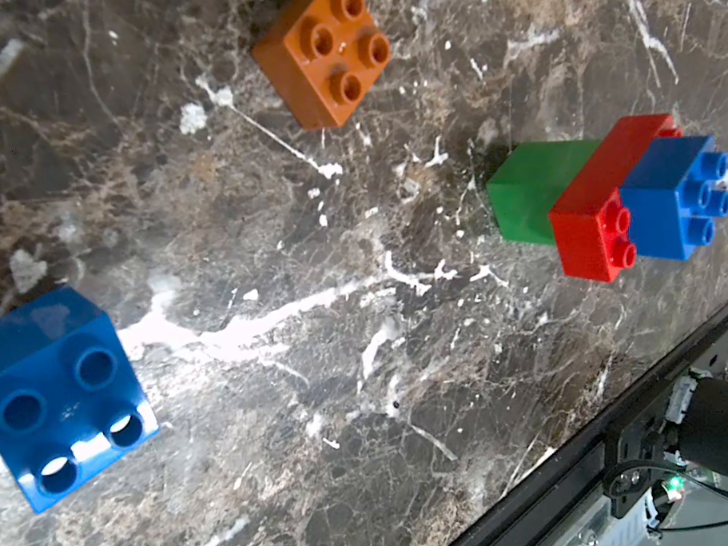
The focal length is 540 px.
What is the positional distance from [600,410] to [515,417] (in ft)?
0.341

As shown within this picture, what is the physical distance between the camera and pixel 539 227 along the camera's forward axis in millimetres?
257

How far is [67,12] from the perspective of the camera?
0.431 feet

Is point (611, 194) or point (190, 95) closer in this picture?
point (190, 95)

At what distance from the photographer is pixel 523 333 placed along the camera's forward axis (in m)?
0.305

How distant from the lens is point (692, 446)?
42.7 cm

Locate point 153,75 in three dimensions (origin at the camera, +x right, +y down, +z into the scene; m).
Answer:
(-0.061, -0.053, 0.149)

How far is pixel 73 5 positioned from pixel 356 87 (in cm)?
8.3

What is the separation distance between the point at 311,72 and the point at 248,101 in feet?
0.076

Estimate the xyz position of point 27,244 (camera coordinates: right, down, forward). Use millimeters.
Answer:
(-90, -7, 131)

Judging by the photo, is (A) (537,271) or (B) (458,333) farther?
(A) (537,271)

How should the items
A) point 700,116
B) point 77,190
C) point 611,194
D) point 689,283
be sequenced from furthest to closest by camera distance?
point 689,283
point 700,116
point 611,194
point 77,190

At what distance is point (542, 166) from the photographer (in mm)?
255

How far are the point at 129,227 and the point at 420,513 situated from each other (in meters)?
0.195

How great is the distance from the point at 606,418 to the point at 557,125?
0.200 m

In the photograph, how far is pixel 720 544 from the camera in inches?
24.60

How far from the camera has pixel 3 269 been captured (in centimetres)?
12.8

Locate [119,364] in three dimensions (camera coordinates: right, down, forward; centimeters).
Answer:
(-5.6, 2.0, 11.6)

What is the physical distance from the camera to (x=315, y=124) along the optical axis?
182 millimetres

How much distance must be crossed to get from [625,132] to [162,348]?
0.204 metres

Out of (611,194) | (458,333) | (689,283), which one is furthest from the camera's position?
(689,283)

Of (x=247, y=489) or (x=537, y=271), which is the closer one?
(x=247, y=489)

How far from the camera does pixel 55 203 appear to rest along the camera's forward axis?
13.5cm
